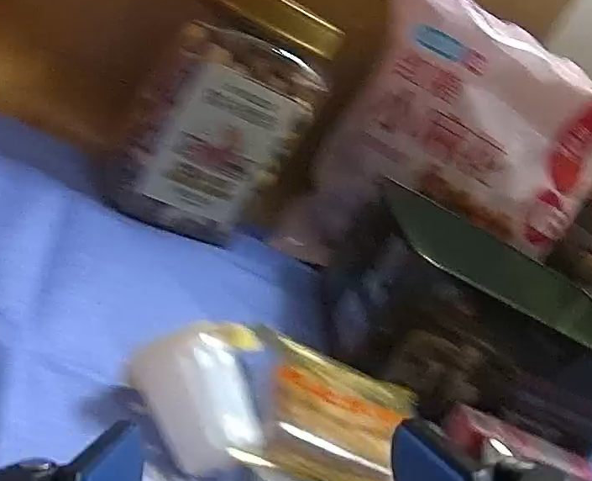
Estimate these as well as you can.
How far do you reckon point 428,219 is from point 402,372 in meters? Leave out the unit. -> 0.102
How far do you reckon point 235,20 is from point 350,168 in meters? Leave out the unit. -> 0.141
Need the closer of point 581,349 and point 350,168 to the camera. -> point 581,349
